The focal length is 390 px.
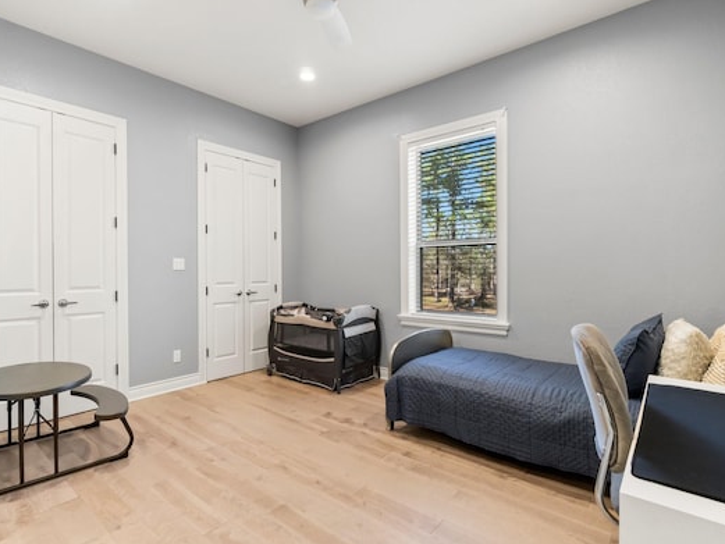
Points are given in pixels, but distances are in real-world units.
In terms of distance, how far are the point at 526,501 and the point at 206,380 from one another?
3.13 meters

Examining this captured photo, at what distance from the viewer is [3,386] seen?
2.07 meters

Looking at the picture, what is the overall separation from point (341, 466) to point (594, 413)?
1.51 meters

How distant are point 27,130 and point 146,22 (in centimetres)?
121

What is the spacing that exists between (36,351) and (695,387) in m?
3.96

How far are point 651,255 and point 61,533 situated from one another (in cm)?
373

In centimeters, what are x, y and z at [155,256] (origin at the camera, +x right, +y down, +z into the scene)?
(-196, -14, 359)

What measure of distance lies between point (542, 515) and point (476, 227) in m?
2.32

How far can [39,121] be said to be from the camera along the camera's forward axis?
2896 millimetres

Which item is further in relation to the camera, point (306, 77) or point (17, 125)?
point (306, 77)

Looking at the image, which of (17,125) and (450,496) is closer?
(450,496)

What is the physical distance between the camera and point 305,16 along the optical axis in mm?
2790

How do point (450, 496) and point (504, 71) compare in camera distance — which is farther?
point (504, 71)

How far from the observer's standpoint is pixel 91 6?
2.63 meters

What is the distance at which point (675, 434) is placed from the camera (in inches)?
41.0

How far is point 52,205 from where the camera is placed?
2.96m

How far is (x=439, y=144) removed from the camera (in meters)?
3.83

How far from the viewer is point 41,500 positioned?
6.37 feet

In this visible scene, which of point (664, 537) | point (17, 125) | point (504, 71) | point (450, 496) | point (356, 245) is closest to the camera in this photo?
point (664, 537)

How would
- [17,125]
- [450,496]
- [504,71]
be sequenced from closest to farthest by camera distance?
[450,496]
[17,125]
[504,71]

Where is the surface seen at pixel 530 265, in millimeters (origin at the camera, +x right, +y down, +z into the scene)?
(1358, -54, 3283)

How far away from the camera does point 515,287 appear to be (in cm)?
336

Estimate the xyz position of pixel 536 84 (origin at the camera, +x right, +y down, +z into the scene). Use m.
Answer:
(1.38, -1.50, 3.24)
